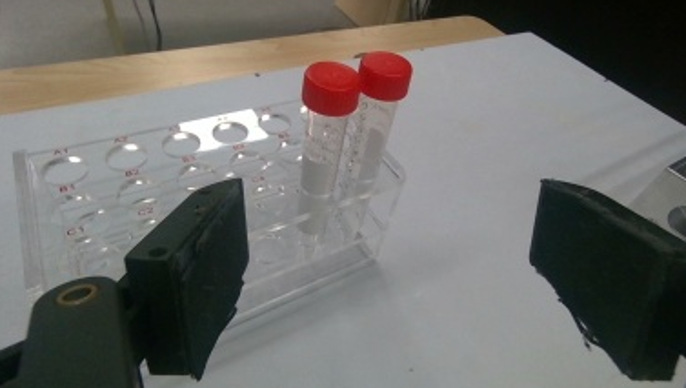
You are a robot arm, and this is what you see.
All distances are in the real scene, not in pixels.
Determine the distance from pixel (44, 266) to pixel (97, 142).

around 2.6 in

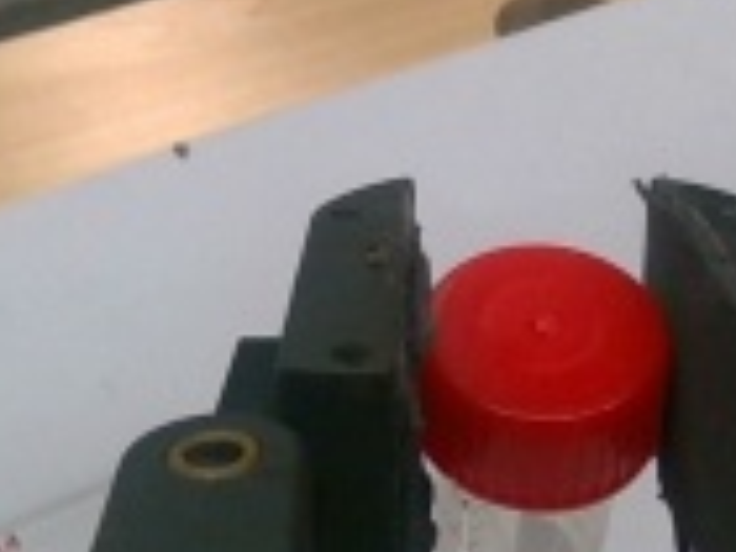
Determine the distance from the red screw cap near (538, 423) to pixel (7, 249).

around 9.8 in

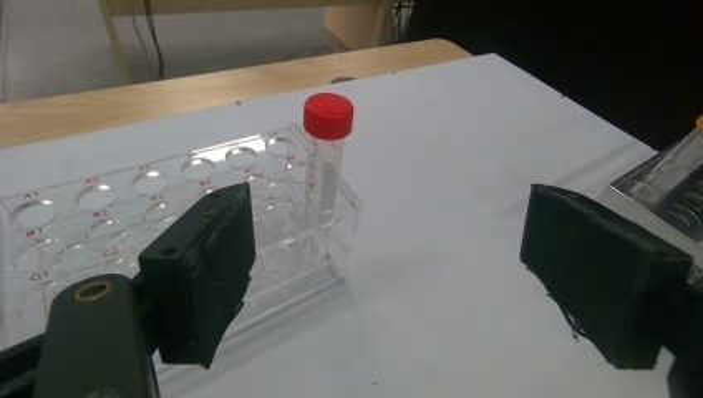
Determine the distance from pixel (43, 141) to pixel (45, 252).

around 7.7 in

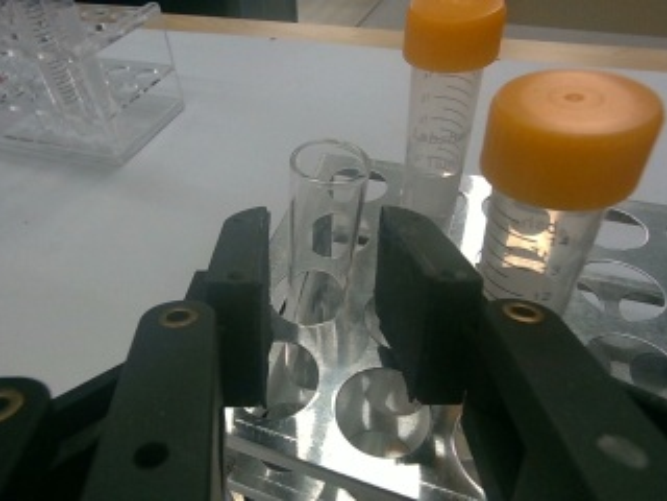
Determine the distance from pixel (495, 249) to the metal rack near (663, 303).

around 2.3 in

